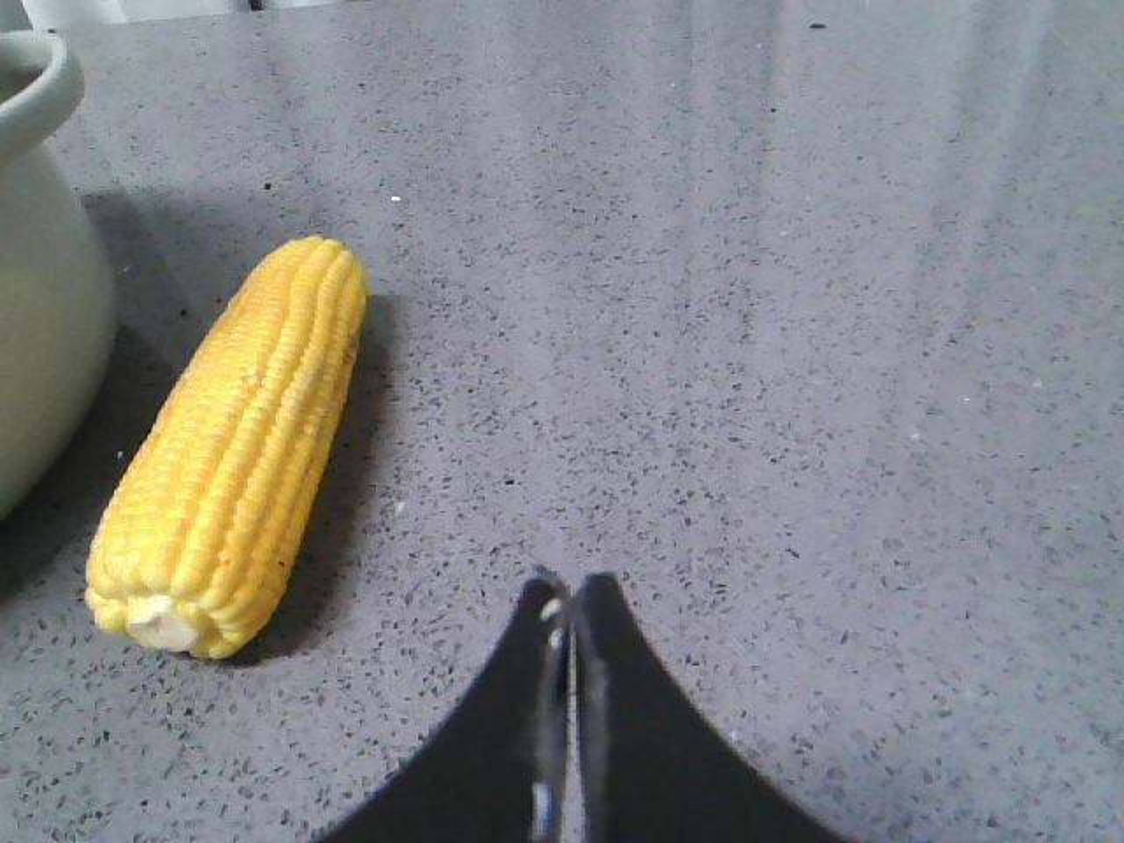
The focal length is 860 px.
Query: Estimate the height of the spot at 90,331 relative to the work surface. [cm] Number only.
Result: 4.1
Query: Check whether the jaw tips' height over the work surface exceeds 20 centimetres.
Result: nope
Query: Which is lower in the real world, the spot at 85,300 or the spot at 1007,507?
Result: spot at 1007,507
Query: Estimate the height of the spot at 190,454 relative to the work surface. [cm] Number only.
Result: 4.6
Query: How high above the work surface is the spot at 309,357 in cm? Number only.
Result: 3.8
